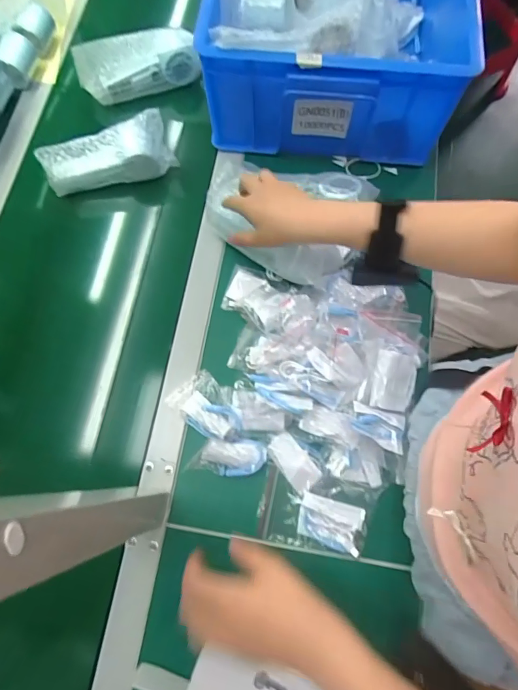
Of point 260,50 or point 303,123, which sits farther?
point 303,123

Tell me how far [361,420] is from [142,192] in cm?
48.6

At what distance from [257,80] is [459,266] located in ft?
1.131

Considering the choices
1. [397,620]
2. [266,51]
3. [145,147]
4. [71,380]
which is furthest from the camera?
[71,380]

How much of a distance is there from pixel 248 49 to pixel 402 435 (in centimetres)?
48.9

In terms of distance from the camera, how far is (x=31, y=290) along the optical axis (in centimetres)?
92.2

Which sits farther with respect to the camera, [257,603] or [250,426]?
[250,426]

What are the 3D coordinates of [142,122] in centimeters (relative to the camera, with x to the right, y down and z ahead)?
(-16.2, -30.9, 56.8)

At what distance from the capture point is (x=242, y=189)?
49.0cm

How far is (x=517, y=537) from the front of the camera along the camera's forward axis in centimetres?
20.0

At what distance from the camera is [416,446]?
0.420m

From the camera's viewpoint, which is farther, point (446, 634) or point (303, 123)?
point (303, 123)

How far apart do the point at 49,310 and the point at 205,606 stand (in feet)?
2.714

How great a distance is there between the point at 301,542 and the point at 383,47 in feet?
2.234

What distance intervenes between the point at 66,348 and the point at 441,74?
0.901m

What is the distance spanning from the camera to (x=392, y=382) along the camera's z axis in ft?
1.628

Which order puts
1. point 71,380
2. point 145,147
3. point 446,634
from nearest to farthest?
point 446,634 < point 145,147 < point 71,380

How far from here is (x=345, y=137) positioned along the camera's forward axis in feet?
1.943

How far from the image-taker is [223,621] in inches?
12.05

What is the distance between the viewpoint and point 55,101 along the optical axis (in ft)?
2.374

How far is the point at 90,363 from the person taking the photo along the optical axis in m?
1.011

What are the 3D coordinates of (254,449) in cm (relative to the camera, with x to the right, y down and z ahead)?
(-0.5, 12.6, 49.2)

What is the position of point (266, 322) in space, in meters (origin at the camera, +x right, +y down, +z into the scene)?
(0.009, -0.029, 0.524)
